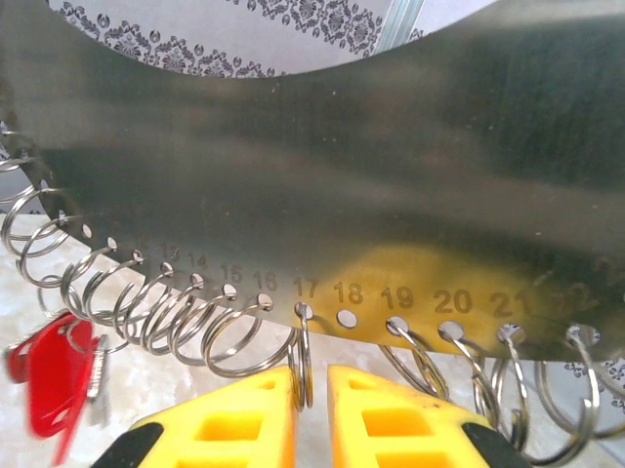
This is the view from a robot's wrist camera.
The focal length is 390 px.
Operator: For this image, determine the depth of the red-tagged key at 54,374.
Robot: 4.4 inches
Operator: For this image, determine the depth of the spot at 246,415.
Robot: 2.8 inches
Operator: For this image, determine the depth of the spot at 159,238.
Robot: 3.8 inches
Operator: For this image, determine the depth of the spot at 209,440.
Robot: 2.8 inches
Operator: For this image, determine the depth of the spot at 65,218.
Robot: 4.2 inches
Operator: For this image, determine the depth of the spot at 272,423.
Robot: 2.6 inches
